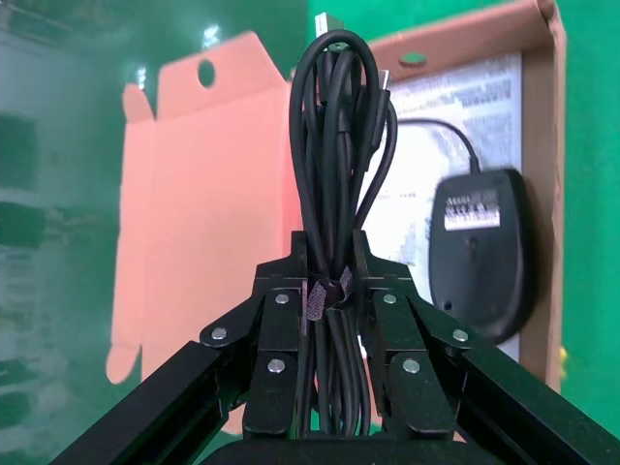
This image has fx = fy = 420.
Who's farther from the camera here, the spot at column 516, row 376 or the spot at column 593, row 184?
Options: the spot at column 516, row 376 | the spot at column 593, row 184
the spot at column 593, row 184
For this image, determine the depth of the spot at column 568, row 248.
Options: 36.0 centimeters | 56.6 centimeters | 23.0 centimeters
23.0 centimeters
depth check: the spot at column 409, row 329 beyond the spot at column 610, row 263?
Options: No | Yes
No
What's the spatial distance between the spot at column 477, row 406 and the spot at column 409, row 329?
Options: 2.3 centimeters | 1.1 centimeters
2.3 centimeters
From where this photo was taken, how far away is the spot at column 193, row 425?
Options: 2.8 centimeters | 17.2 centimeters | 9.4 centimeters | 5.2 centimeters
9.4 centimeters
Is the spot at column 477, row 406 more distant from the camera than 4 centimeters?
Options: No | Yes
Yes
